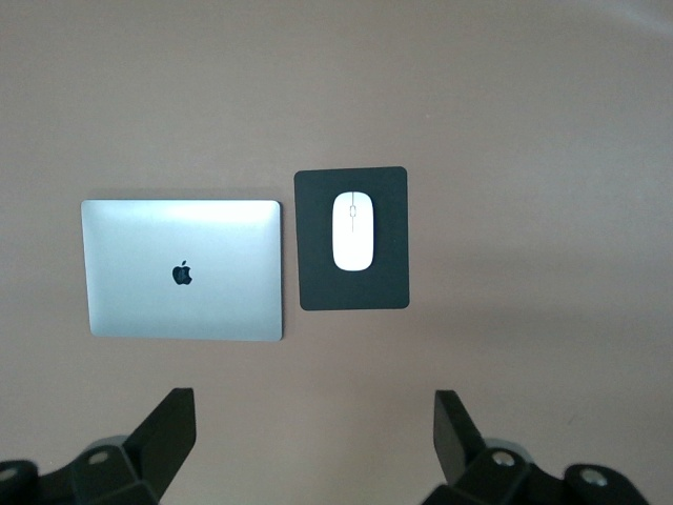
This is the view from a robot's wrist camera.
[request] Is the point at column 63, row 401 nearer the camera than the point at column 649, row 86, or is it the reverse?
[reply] The point at column 649, row 86
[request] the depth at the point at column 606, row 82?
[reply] 561 mm
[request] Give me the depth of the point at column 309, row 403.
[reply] 639 mm
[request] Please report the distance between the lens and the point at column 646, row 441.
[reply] 619 mm
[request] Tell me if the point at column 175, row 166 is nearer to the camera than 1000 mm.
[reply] Yes
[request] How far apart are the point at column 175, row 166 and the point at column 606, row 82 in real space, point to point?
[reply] 627 mm
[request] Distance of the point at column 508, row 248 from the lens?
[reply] 595 mm
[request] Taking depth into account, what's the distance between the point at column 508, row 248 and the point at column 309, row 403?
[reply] 383 mm
